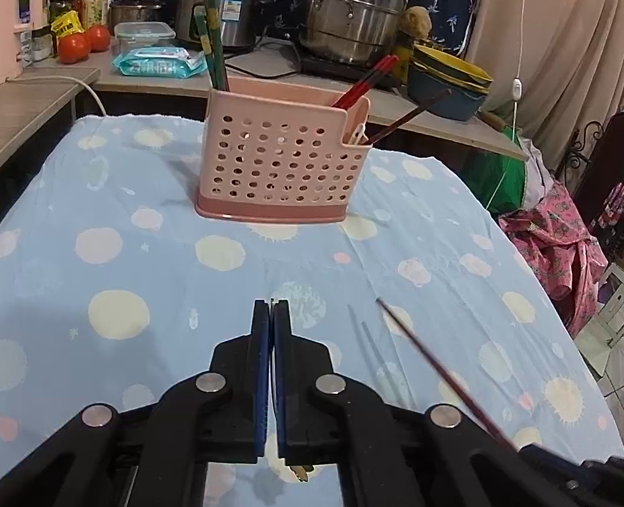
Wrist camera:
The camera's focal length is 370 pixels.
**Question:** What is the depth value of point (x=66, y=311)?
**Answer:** 10.1 in

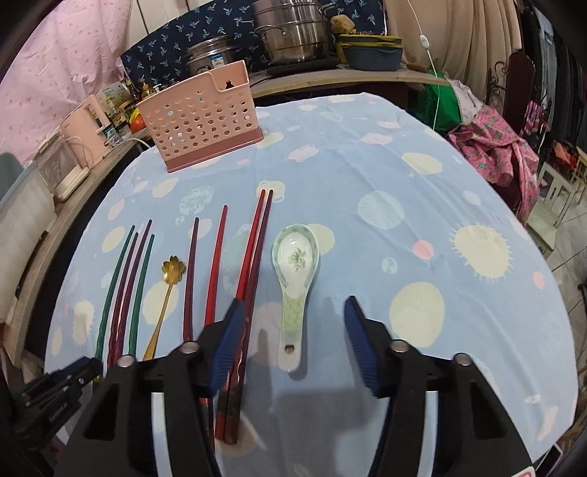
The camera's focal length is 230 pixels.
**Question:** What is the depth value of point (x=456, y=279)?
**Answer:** 5.7 in

